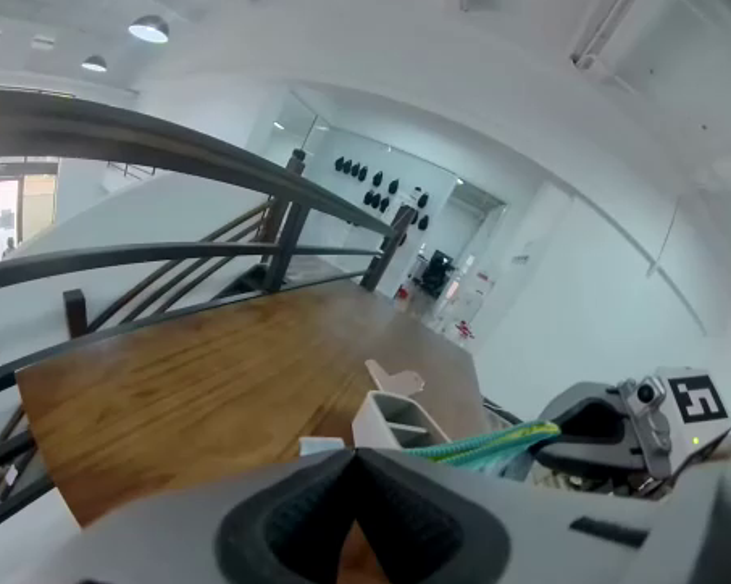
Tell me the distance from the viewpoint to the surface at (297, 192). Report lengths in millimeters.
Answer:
That's 679 mm.
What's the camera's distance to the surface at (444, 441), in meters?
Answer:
The depth is 0.26 m.
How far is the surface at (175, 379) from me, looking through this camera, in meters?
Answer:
Roughly 0.24 m.
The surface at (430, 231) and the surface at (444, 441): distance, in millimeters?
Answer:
4137 mm or so.
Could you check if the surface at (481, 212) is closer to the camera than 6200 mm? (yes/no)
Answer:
yes
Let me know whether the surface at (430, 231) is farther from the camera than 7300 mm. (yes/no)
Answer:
no
